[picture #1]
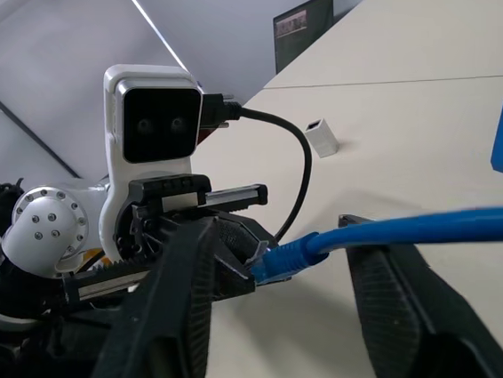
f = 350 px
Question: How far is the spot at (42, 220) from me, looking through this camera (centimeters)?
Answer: 24.3

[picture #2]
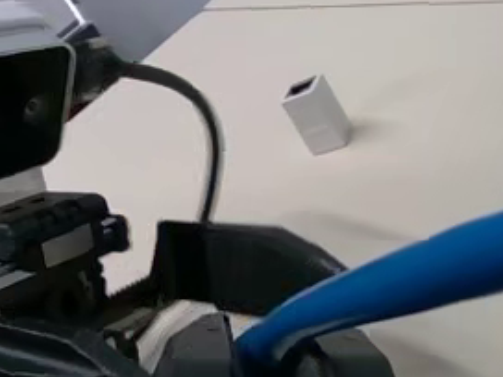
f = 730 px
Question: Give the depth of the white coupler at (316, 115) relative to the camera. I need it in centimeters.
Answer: 35.4

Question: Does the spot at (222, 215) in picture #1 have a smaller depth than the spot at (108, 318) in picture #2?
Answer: yes

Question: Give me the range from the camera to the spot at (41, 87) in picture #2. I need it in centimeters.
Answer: 20.4

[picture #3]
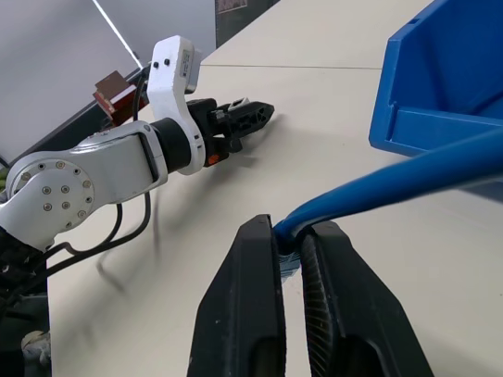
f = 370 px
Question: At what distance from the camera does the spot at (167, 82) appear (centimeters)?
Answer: 31.5

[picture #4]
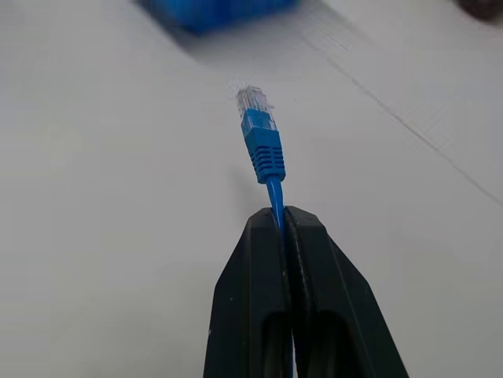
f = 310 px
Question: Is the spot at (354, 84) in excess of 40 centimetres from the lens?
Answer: no

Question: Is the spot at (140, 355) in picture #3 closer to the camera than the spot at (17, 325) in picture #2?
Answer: no

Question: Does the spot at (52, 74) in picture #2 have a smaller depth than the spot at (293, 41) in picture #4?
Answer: yes

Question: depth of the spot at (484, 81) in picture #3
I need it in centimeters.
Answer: 24.3

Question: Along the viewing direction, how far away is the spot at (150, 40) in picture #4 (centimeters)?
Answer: 24.5

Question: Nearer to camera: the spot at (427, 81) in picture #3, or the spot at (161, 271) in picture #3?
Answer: spot at (427, 81) in picture #3

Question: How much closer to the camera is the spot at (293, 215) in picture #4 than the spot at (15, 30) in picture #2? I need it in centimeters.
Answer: 11.3

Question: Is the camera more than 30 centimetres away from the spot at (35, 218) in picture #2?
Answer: no

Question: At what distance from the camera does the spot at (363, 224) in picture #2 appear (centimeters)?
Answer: 30.7

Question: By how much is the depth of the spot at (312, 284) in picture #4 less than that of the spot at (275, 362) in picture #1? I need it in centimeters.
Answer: 15.1

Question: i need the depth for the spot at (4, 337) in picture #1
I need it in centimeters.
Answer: 26.8

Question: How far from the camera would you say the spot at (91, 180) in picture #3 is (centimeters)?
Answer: 27.7

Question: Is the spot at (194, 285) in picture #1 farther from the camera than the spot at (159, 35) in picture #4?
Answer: no

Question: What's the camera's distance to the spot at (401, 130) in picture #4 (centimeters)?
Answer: 27.5

